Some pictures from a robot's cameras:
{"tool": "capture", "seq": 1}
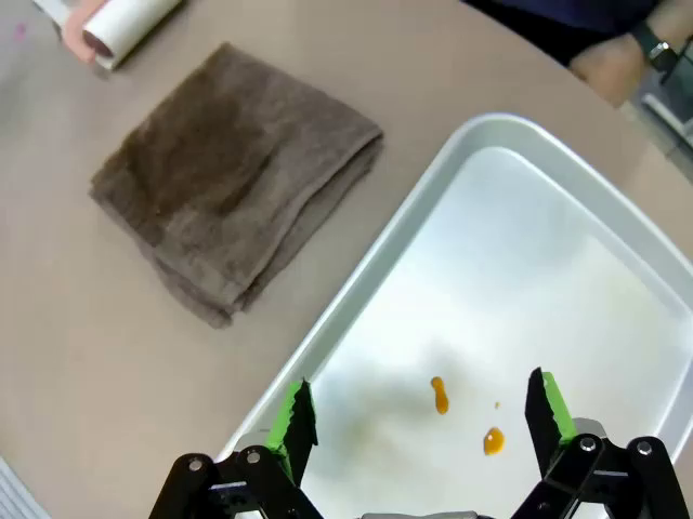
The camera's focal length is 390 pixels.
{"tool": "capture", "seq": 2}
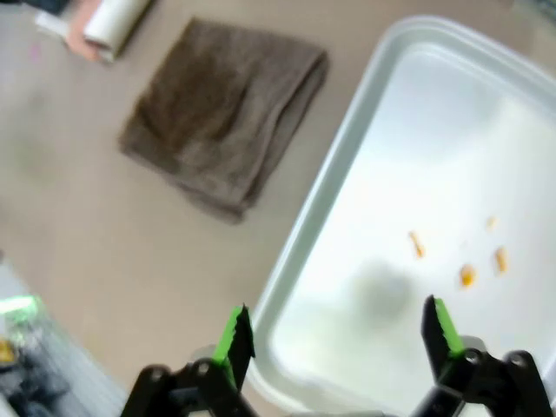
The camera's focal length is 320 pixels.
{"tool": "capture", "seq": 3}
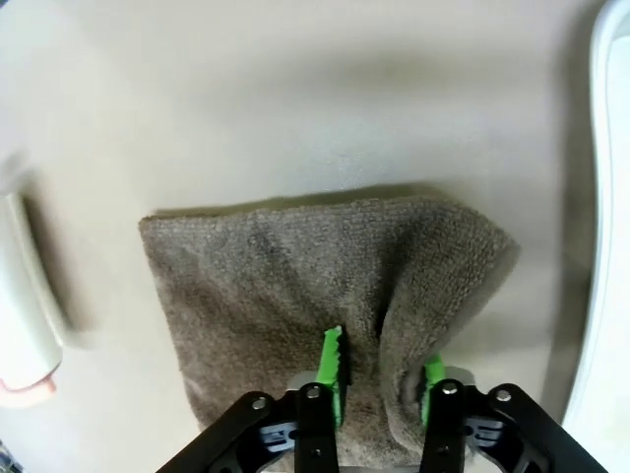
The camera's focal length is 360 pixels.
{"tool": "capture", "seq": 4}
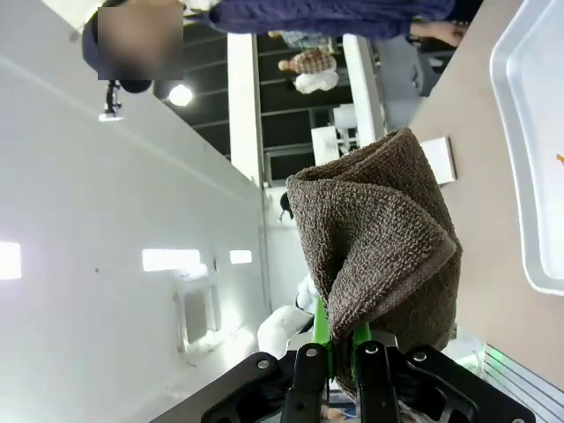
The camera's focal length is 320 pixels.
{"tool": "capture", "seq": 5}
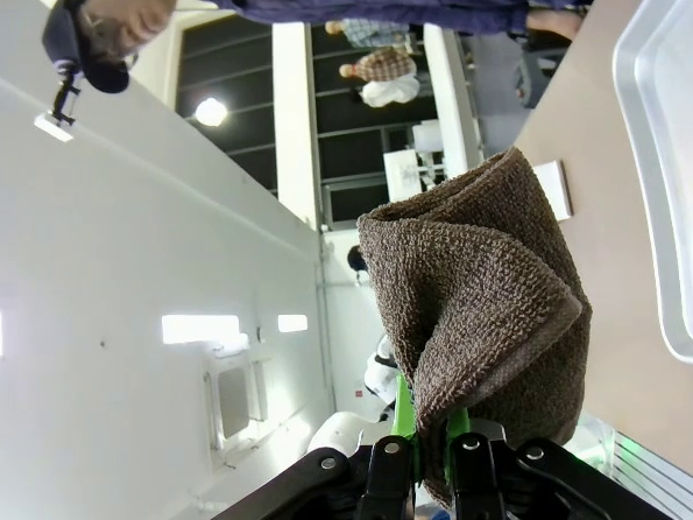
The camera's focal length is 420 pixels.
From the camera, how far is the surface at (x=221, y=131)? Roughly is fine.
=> 6.37 meters
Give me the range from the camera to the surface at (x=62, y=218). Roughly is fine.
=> 1.71 meters
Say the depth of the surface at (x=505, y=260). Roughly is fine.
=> 0.11 meters
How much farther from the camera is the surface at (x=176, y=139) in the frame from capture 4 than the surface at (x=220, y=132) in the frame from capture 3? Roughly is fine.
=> 3.13 meters
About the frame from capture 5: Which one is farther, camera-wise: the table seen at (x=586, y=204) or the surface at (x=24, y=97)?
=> the surface at (x=24, y=97)
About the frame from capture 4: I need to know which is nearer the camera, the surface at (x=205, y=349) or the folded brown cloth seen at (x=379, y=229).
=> the folded brown cloth seen at (x=379, y=229)
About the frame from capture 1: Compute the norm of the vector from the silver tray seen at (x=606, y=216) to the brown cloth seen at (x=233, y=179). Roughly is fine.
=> 0.27 meters
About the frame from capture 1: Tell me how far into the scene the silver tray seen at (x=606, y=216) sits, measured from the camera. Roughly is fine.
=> 0.25 meters
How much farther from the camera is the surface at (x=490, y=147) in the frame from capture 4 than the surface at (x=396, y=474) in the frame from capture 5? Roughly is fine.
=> 0.38 meters
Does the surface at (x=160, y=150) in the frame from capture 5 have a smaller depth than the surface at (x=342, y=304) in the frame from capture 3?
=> no
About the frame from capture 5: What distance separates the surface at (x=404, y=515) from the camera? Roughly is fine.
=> 0.08 meters
